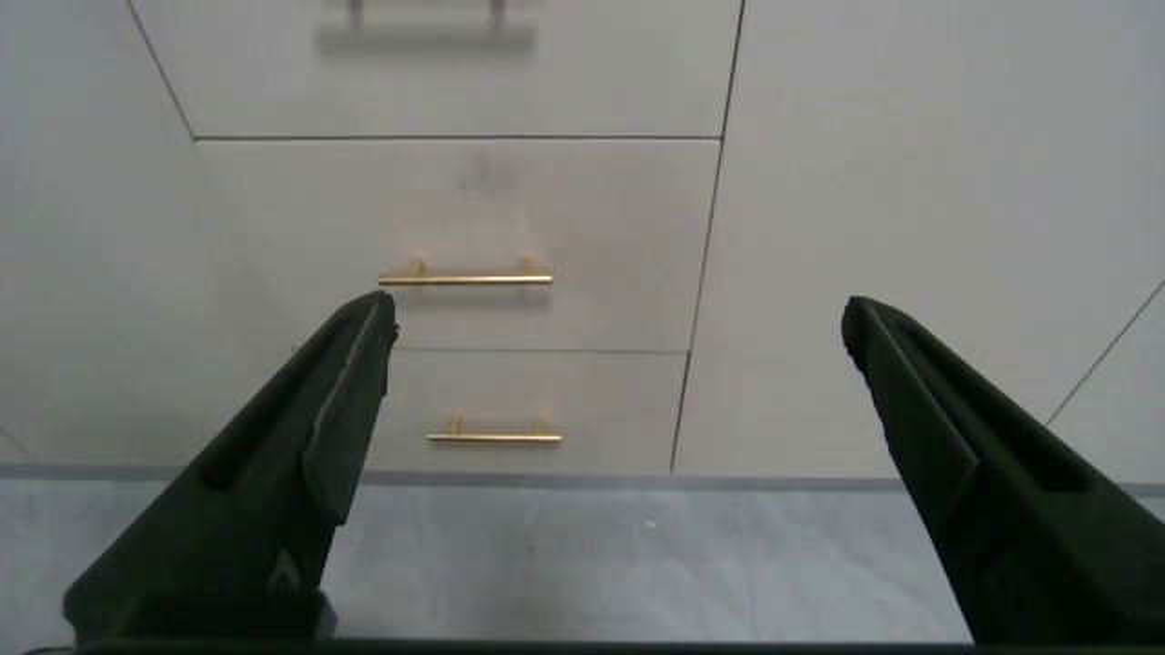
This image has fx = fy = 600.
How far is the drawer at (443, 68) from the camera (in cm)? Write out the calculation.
Real size ~ 39.6 cm
Edges: (162, 68), (730, 68)
Size in the image = 730 - 162 = 568 px
Distance from the camera = focal length * real size / size in the image = 600 * 39.6 / 568 = 41.8 cm
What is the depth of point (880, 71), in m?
0.403
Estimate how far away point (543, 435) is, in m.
0.696
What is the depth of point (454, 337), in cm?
59.8
